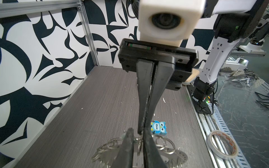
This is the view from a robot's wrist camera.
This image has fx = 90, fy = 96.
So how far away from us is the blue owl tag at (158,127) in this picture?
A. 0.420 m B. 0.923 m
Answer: A.
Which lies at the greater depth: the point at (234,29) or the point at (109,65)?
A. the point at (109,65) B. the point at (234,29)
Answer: A.
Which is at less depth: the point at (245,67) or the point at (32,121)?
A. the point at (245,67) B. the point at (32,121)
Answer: B.
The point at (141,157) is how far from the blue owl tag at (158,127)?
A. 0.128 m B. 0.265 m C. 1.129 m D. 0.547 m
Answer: A.
